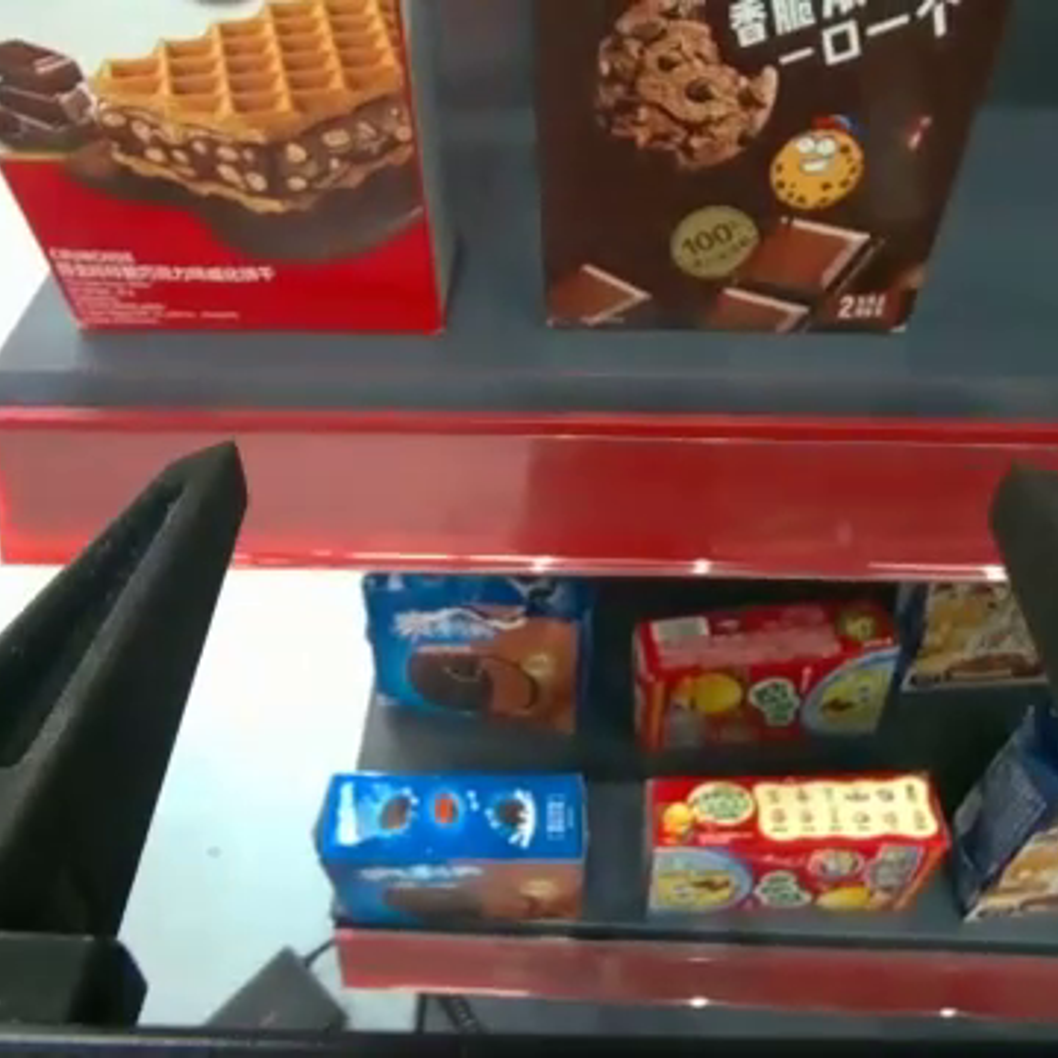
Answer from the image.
[request] Does a leftward nudge carry the wafer box located at (210,130) toward the centre or away from the centre of the image?
A) away from the centre
B) toward the centre
[reply] A) away from the centre
[request] Compared with the spot now at the image centre, does the wafer box located at (210,130) slip out of the picture earlier or later when the camera turns right?
A) later
B) earlier
[reply] B) earlier
